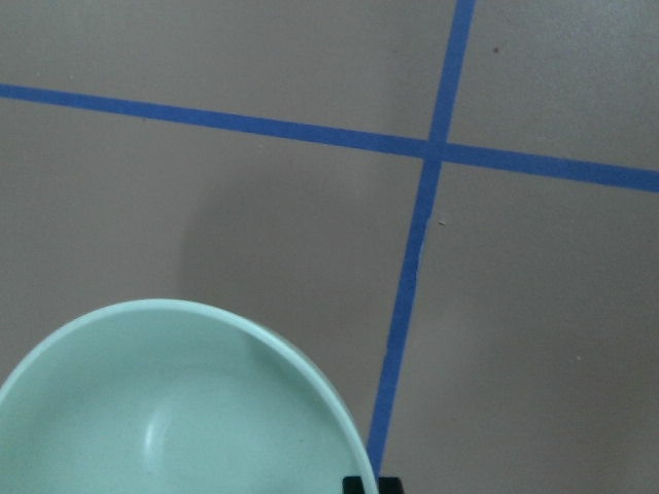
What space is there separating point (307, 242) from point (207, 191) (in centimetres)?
7.5

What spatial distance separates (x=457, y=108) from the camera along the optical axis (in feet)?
0.85

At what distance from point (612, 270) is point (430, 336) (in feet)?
0.31

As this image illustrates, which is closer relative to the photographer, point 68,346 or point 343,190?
point 68,346

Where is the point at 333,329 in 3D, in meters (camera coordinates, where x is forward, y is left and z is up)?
(0.274, -0.002, -0.049)

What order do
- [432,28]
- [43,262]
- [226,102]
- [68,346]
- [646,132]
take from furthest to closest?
[43,262] > [226,102] > [432,28] > [646,132] > [68,346]

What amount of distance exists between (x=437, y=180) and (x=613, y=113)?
91mm

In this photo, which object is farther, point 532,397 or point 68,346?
point 532,397

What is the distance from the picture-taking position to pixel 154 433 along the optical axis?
0.648ft

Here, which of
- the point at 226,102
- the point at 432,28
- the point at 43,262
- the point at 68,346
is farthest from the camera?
the point at 43,262

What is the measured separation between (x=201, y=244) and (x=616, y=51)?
0.831 feet

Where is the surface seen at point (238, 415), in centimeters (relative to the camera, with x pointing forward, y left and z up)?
(19.5, 3.8, -7.0)

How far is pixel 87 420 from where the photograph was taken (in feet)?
0.62

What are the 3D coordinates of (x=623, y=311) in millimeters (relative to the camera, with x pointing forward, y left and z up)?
(231, -143, -32)

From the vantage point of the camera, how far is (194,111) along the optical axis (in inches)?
12.07

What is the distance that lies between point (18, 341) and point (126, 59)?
0.710 feet

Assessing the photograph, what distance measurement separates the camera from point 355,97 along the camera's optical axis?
276 millimetres

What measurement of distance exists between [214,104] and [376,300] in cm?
16.0

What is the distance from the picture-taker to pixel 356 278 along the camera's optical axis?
0.27 meters

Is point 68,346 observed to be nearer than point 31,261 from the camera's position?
Yes

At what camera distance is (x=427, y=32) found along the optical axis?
266mm

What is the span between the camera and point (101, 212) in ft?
1.07

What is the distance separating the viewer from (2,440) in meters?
0.17
